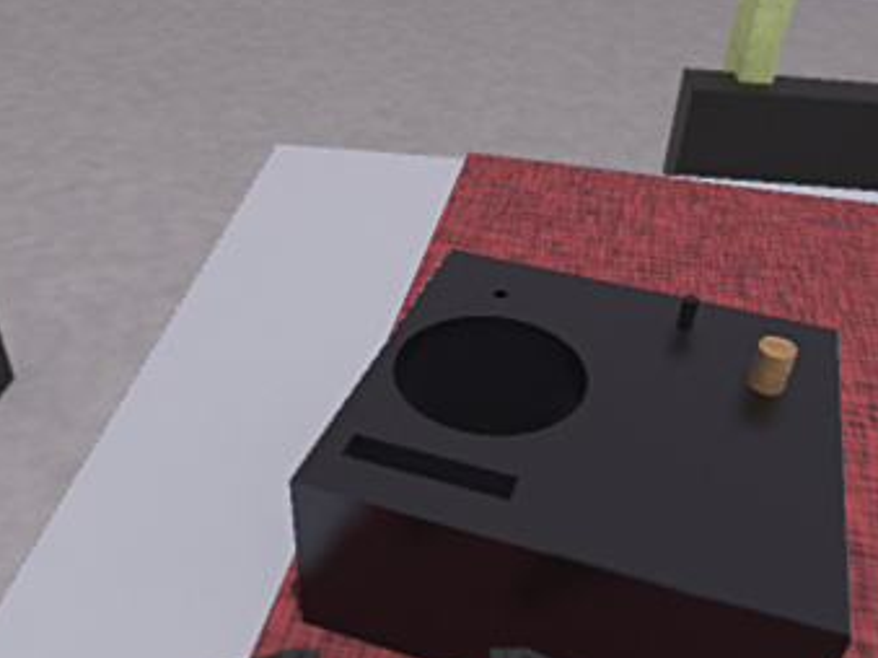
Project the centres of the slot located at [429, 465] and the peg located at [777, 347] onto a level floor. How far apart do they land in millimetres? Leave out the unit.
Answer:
99
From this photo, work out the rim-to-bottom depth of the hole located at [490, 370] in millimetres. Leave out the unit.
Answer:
32
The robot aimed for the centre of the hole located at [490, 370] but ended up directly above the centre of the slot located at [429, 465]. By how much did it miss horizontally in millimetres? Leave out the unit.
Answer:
41
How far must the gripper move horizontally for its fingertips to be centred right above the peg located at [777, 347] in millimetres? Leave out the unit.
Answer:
140
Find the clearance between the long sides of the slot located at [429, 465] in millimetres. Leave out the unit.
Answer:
8
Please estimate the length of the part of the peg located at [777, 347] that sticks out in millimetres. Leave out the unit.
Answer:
12
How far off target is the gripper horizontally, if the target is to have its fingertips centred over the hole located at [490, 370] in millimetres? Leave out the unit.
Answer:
105
